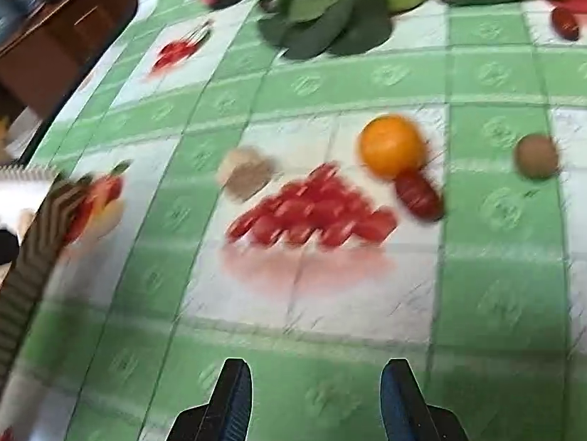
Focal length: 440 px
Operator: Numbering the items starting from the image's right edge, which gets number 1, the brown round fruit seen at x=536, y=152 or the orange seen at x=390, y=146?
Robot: The brown round fruit.
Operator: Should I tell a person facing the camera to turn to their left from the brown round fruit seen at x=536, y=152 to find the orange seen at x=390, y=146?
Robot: No.
